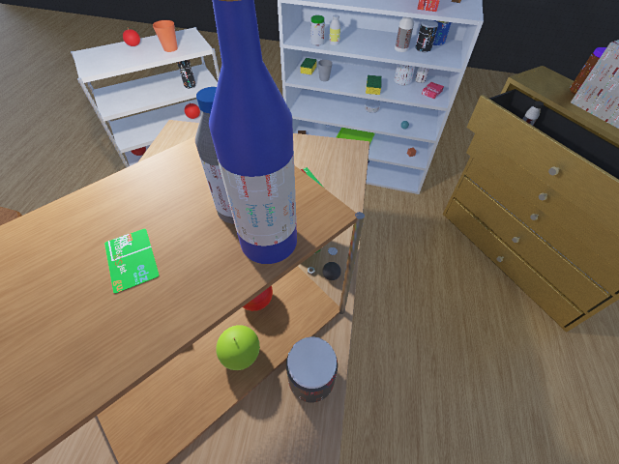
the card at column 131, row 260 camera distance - 43 cm.
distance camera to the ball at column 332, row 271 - 75 cm.
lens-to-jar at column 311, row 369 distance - 56 cm.
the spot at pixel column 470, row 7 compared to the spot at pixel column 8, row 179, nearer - The spot at pixel column 470, row 7.
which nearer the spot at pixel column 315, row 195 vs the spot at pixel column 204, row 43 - The spot at pixel column 315, row 195.
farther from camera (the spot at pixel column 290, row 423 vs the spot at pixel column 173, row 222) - The spot at pixel column 290, row 423.
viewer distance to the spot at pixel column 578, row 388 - 137 cm.
